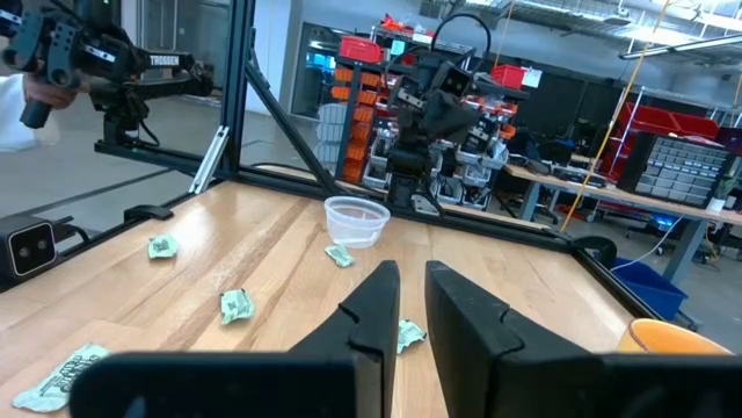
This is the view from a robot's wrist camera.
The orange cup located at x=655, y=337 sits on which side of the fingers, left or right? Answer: right
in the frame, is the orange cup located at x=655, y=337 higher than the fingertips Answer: no
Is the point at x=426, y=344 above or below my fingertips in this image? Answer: below
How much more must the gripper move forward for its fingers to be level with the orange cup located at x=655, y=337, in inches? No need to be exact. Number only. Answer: 6
